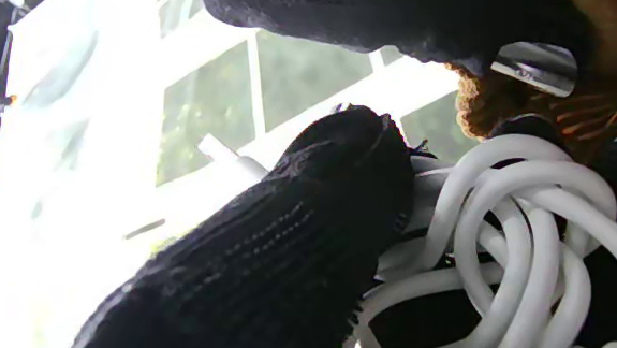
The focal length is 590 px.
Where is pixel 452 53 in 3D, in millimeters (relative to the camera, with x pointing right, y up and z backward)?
(27, 23, -107)

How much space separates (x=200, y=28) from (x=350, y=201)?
82.5 centimetres

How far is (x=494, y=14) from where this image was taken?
102 millimetres

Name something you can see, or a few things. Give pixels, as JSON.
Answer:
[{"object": "cable", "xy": [517, 290]}]

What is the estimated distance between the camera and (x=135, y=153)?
0.81m

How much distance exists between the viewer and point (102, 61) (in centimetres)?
97.1

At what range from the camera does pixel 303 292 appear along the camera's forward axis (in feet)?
0.24

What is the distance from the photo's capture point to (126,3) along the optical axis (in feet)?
3.36

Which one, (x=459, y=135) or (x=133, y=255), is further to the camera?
(x=133, y=255)

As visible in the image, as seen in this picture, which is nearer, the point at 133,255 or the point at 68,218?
the point at 133,255

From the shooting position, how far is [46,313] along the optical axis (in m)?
0.76

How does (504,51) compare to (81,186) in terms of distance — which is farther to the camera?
(81,186)

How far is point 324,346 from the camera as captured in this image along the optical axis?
0.244 feet

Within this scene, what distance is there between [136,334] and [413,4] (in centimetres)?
6.9

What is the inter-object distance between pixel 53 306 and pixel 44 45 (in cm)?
55.0

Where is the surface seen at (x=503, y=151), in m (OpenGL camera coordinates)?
(0.033, 0.004, -0.094)

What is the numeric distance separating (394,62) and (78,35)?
65.5 centimetres

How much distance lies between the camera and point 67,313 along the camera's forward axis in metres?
0.74
